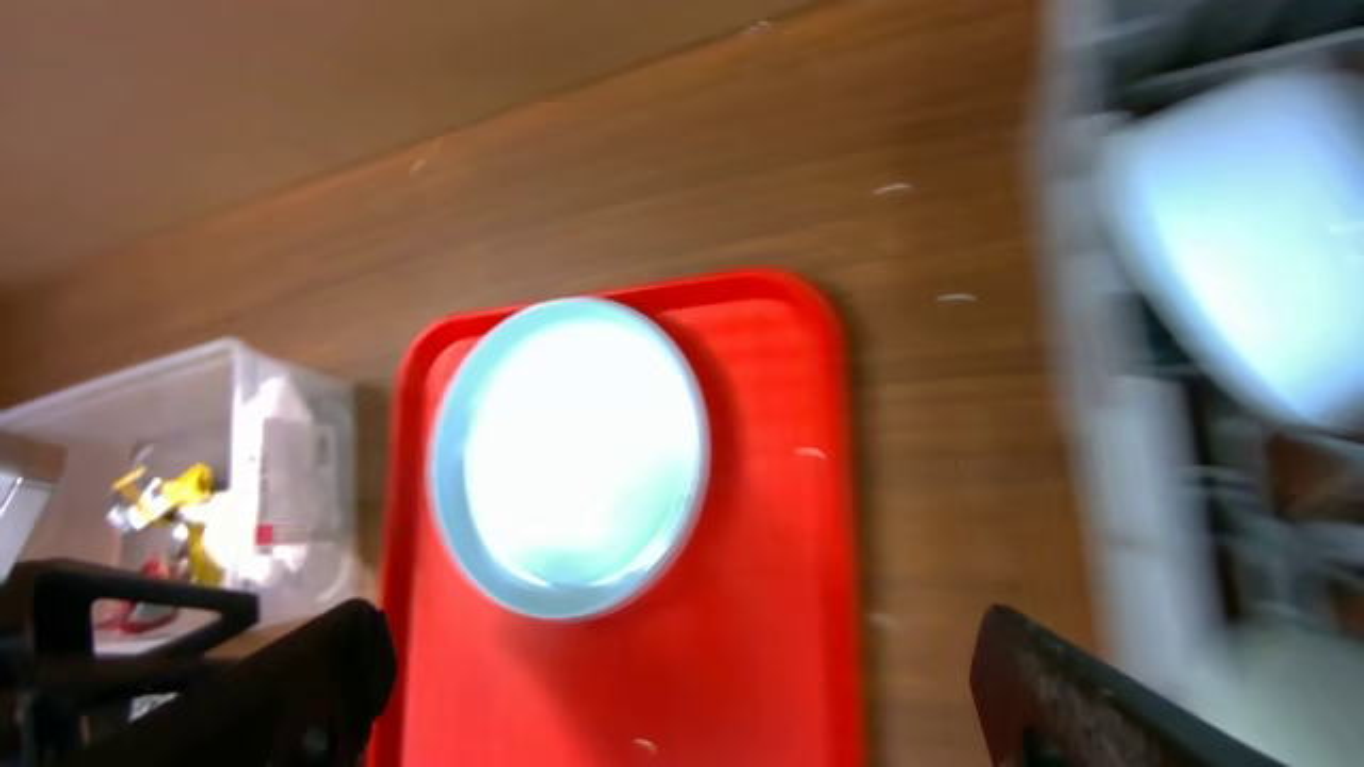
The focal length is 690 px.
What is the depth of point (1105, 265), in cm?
23.6
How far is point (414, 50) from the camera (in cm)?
43.5
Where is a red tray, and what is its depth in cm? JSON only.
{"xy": [708, 678], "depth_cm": 35.9}
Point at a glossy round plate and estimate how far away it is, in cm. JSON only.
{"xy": [570, 444], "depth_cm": 41.6}
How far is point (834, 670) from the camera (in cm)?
33.4
